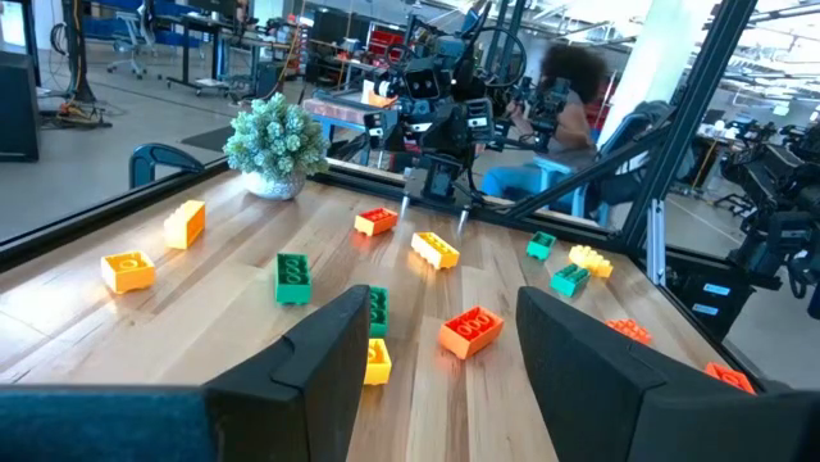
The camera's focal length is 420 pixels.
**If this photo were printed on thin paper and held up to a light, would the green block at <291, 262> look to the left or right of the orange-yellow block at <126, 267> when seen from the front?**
right

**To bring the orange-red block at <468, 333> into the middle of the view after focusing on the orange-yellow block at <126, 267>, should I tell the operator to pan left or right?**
right

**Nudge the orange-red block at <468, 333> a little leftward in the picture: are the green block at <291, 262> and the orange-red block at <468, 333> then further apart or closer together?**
closer together

